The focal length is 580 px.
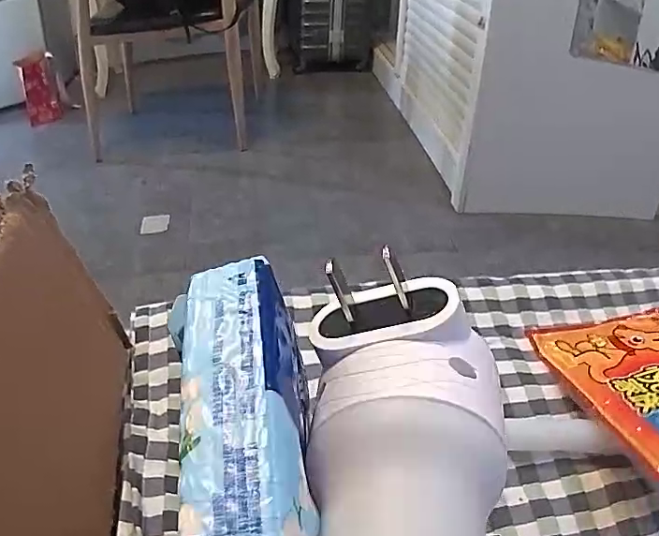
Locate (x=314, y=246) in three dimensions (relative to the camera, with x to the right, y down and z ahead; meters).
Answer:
(-0.034, -0.047, 1.289)

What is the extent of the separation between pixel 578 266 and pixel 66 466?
50.33 inches

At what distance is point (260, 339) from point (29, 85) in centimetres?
226.4

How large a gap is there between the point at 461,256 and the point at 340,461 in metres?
1.217

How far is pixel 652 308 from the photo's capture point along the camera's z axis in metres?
0.334

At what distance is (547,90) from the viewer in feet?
4.006

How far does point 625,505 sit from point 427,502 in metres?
0.192

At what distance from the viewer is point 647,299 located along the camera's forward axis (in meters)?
0.343

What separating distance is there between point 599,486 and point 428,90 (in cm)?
154.0

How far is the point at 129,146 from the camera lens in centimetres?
174.5

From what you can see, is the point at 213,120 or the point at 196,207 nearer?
the point at 196,207

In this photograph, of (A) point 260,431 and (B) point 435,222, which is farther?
(B) point 435,222

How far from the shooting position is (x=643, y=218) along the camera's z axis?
4.843 ft

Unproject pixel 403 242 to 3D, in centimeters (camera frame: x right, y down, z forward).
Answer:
(16.7, -6.1, 131.0)

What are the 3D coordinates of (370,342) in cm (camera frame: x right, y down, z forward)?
(0.8, 1.5, 11.7)

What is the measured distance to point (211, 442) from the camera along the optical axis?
3.64 inches

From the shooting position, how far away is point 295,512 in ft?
0.285

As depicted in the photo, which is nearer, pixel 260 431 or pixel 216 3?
pixel 260 431

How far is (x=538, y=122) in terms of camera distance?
127.3 cm

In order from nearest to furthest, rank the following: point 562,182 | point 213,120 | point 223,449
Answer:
1. point 223,449
2. point 562,182
3. point 213,120

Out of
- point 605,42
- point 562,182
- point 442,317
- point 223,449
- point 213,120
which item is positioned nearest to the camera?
point 223,449

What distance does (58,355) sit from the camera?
8.26 inches

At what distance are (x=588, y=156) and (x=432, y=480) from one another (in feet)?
4.690
